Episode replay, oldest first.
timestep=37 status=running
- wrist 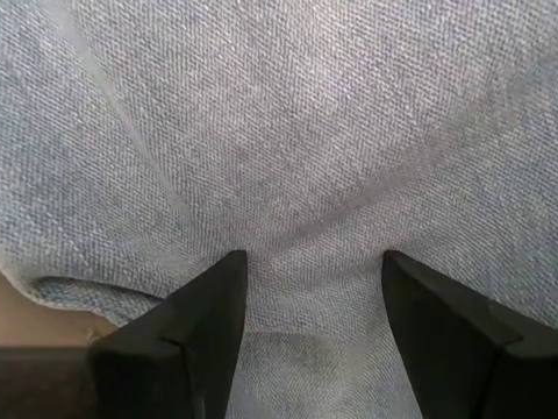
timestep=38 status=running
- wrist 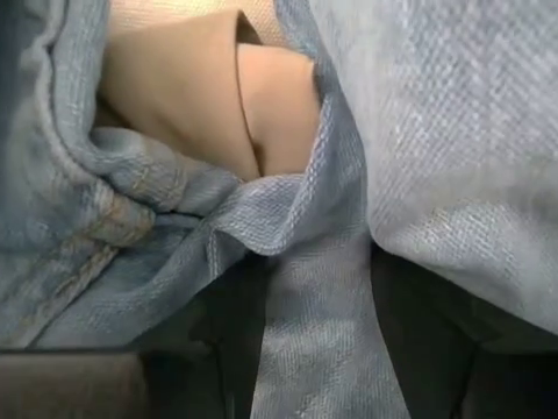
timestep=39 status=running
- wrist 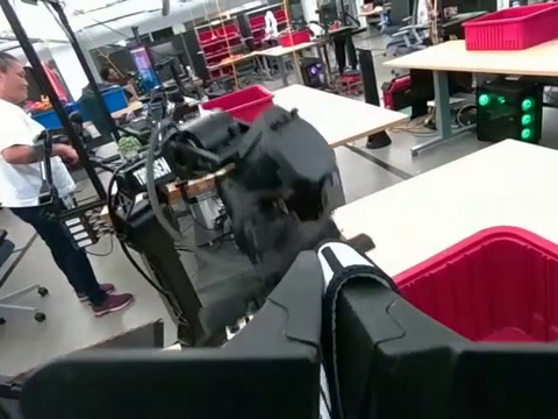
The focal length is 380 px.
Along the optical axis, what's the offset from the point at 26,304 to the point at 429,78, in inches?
About 41.3 in.
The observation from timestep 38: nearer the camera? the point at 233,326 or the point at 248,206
The point at 233,326.
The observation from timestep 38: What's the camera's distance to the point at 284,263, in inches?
About 4.1 in.
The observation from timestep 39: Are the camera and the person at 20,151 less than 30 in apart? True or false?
False.
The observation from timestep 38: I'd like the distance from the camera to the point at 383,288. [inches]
About 3.7 in.
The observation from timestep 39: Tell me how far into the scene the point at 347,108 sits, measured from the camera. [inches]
About 92.6 in.
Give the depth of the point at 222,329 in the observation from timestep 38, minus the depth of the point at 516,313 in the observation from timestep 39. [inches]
-22.0 in.
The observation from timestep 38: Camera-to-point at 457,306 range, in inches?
About 2.7 in.
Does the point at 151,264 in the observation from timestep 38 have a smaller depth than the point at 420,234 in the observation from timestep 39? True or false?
True.
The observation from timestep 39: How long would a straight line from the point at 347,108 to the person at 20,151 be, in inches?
About 73.2 in.
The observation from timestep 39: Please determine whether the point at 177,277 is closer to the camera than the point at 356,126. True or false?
True.
